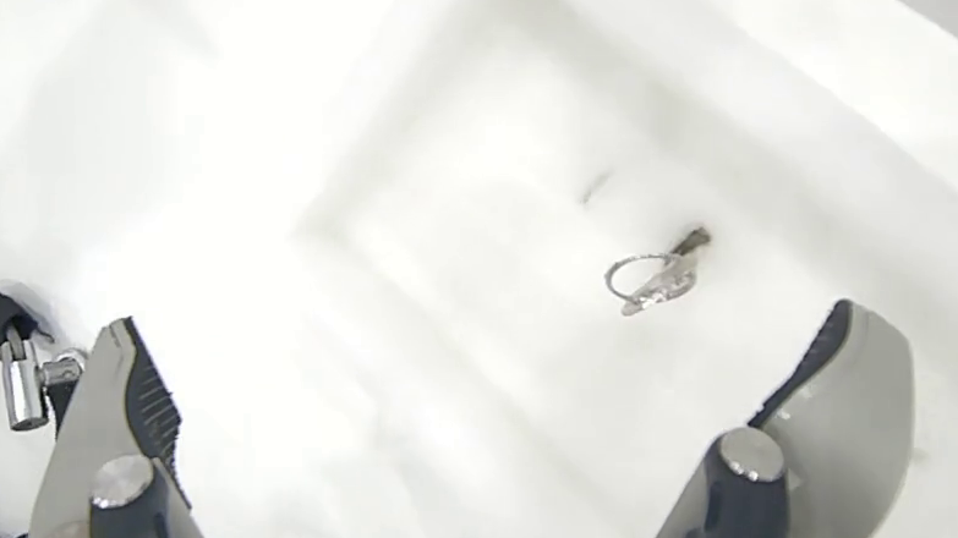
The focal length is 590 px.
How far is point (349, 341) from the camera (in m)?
0.257
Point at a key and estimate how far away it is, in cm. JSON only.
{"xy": [655, 273], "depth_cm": 19.3}
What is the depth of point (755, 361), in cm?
18.5
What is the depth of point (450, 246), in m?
0.222
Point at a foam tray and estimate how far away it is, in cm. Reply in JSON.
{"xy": [821, 147], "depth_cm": 16.2}
